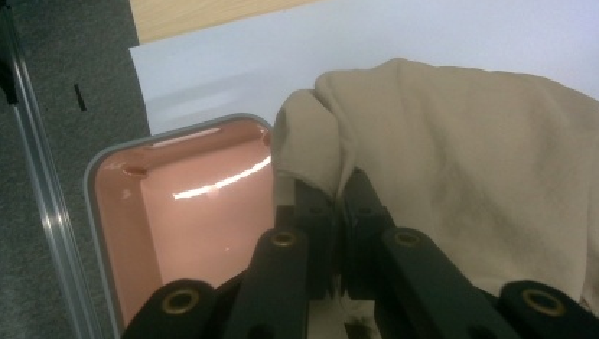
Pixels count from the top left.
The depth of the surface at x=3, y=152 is 106 cm.
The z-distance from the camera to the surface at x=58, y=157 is 106 cm.
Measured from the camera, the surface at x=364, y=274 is 8 cm away.
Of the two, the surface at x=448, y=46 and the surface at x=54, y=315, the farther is the surface at x=54, y=315.
